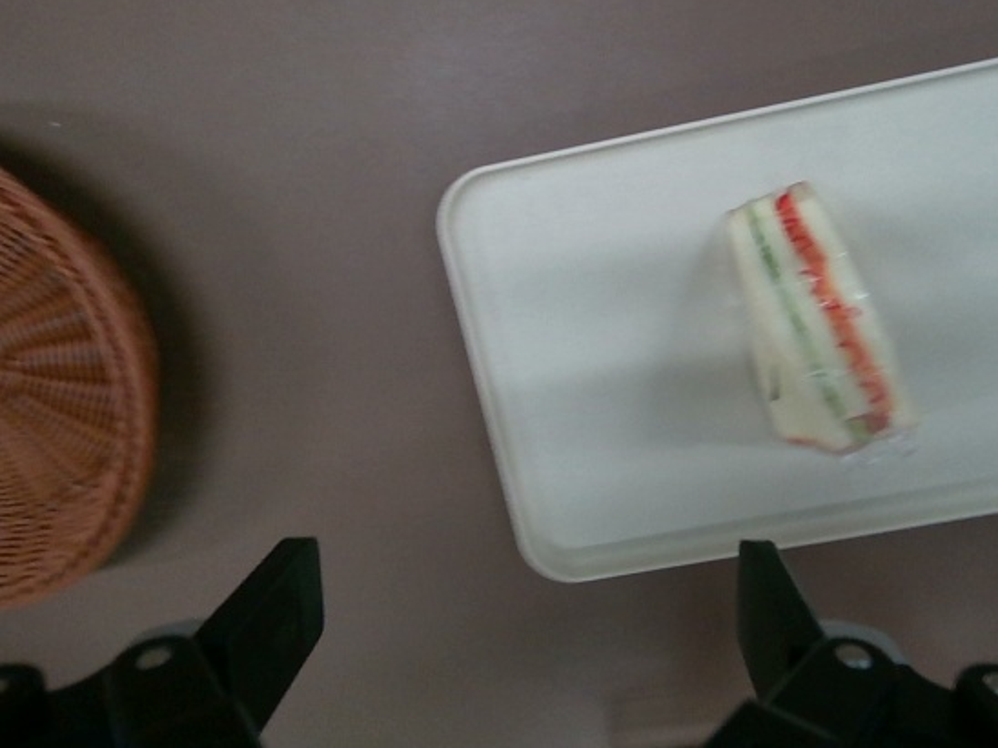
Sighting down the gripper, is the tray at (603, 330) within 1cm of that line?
no
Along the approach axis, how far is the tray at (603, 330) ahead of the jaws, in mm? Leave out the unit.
259
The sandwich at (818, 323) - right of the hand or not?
yes
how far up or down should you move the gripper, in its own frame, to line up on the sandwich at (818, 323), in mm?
up by 20
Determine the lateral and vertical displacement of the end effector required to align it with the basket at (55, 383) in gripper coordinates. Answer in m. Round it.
left by 0.31; down by 0.03
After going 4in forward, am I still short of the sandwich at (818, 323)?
yes
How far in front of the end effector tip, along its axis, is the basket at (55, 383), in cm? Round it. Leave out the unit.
26
